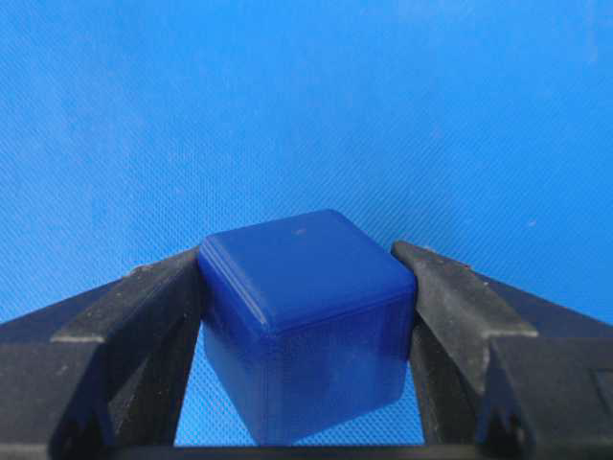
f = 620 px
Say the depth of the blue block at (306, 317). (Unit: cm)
11.7 centimetres from the camera.

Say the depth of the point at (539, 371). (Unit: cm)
8.1 centimetres from the camera.

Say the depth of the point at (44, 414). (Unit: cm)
7.8 centimetres from the camera.

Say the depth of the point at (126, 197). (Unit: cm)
22.4 centimetres from the camera.

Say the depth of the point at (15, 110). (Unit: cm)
23.3 centimetres from the camera.

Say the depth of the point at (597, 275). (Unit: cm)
21.1 centimetres from the camera.

